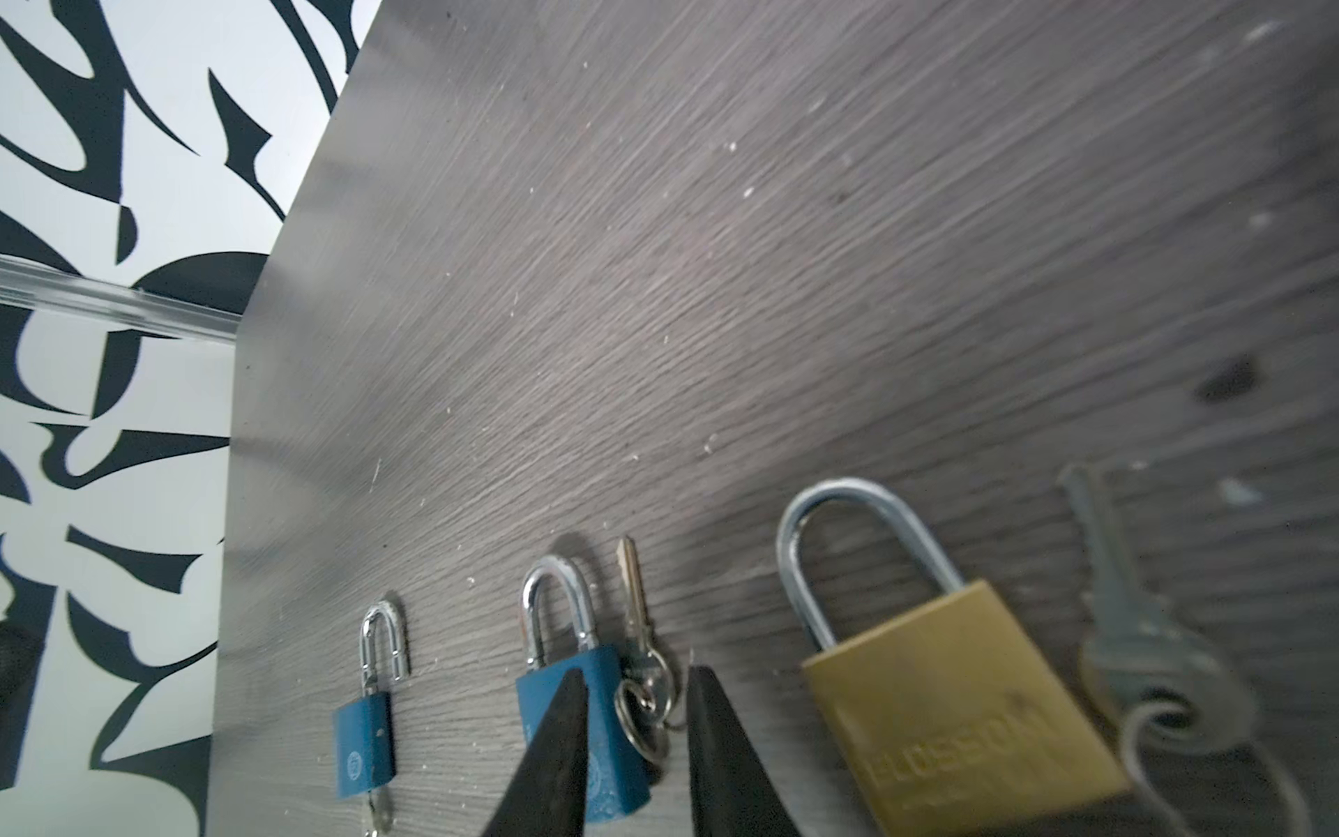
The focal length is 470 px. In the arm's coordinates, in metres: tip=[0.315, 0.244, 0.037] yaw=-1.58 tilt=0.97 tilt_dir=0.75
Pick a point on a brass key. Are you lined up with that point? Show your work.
Brass key: pixel (633, 602)
Going straight down, the gripper lands at: (705, 664)
Offset right in the image ~ -0.022 m
Offset up in the image ~ 0.011 m
Image right, in the arm's axes = (cos(yaw), sin(yaw)) = (cos(-1.58), sin(-1.58)) = (-0.009, -1.000)
Image up, in the arm's axes = (-sin(yaw), cos(yaw)) = (1.000, -0.009)
Move = offset right * image right + offset up * image up = -0.022 * (-0.009, -1.000) + 0.011 * (1.000, -0.009) = (0.011, 0.022) m
New position = tip + move = (0.315, 0.244) + (0.011, 0.022) = (0.326, 0.266) m
Length of the move = sqrt(0.011**2 + 0.022**2) = 0.025 m
Lined up (within 0.02 m)? 0.025 >= 0.02, so no
